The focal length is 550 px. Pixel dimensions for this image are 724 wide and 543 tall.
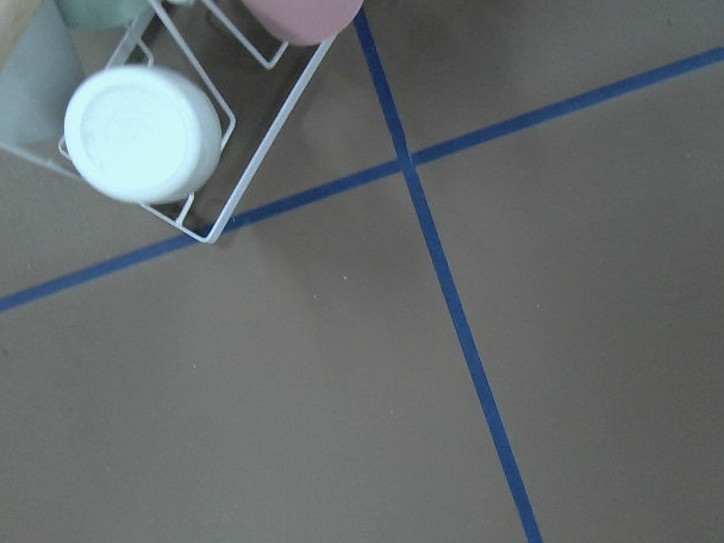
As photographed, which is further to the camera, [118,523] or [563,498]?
[118,523]

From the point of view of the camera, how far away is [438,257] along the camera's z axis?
395mm

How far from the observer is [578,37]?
393mm

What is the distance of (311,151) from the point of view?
0.41m

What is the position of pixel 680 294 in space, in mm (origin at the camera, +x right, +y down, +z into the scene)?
(220, 16, 380)

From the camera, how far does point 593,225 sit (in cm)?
38.7

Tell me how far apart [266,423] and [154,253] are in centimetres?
15.0

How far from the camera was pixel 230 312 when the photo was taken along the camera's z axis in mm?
405

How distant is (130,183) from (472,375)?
0.835 feet

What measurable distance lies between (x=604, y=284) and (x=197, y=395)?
30.1 cm

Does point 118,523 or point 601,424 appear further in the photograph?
point 118,523

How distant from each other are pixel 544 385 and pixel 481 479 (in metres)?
0.08

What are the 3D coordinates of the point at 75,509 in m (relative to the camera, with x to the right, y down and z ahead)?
(-0.211, 0.175, 0.408)

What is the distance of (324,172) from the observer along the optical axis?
15.91 inches

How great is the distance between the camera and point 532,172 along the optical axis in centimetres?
39.2

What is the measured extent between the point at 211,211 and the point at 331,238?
0.09 meters

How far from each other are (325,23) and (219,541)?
35.8cm

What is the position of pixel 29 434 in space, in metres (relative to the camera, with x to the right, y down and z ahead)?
(-0.248, 0.121, 0.414)

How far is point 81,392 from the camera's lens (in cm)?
41.2

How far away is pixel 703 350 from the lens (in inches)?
14.84
